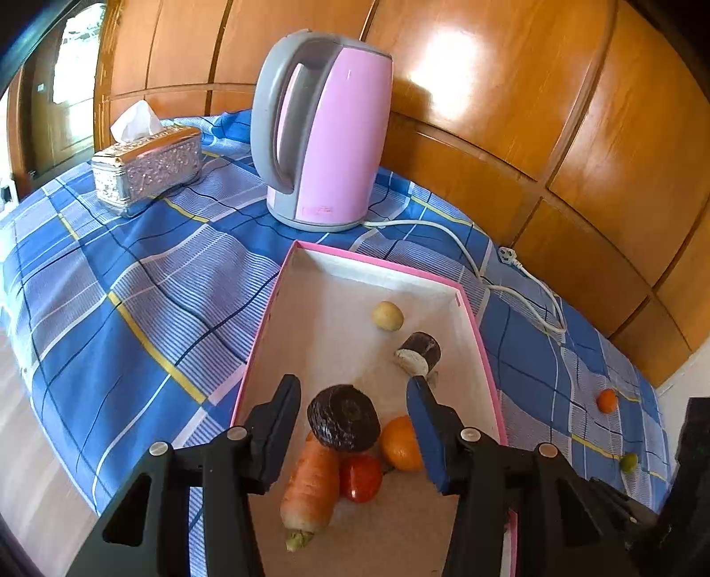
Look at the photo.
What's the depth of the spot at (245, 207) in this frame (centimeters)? 34
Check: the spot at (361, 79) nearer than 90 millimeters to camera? nope
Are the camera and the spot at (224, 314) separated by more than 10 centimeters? yep
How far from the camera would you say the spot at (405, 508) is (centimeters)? 14
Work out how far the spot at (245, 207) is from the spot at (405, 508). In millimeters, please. 384
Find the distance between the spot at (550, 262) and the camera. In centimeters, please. 43
